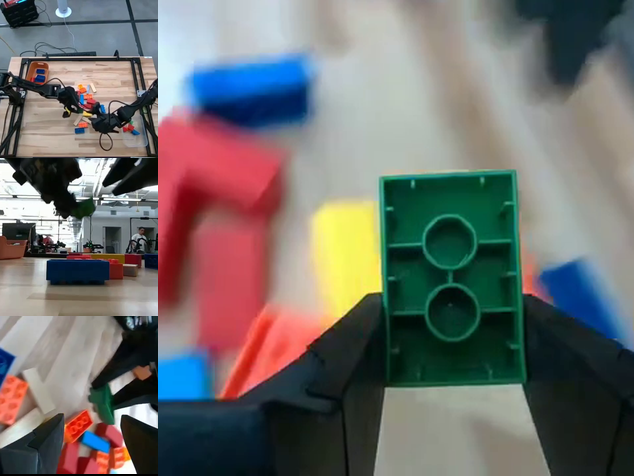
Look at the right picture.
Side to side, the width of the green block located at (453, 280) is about three centimetres.
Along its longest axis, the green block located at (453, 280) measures five centimetres.
